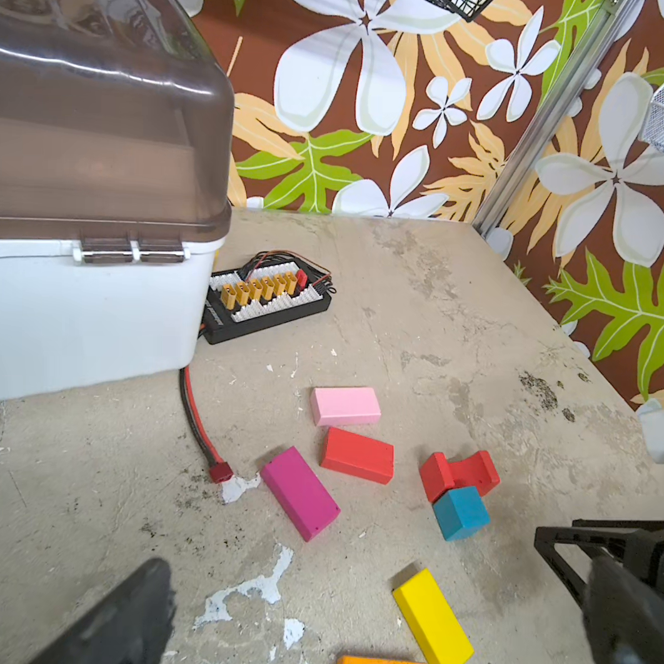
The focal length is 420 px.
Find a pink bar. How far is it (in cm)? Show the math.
Position in the image: (288, 474)
Edge pixels: (274, 458), (324, 527)
Apparent size = sqrt((324 - 274)^2 + (527 - 458)^2) = 85 px
Physical size ≈ 6.0 cm
Depth = focal length * physical size / apparent size = 420 * 6.0 / 85 = 29.6 cm
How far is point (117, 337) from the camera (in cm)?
28.3
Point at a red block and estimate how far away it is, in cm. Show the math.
Position in the image: (359, 456)
Edge pixels: (325, 446), (393, 465)
Apparent size = sqrt((393 - 325)^2 + (465 - 446)^2) = 71 px
Physical size ≈ 6.0 cm
Depth = focal length * physical size / apparent size = 420 * 6.0 / 71 = 35.5 cm
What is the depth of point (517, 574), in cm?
35.6
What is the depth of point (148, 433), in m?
0.306
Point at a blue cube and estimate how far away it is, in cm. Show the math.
Position in the image: (459, 509)
Edge pixels: (437, 521), (483, 504)
Apparent size = sqrt((483 - 437)^2 + (521 - 504)^2) = 49 px
Physical size ≈ 4.0 cm
Depth = focal length * physical size / apparent size = 420 * 4.0 / 49 = 34.3 cm
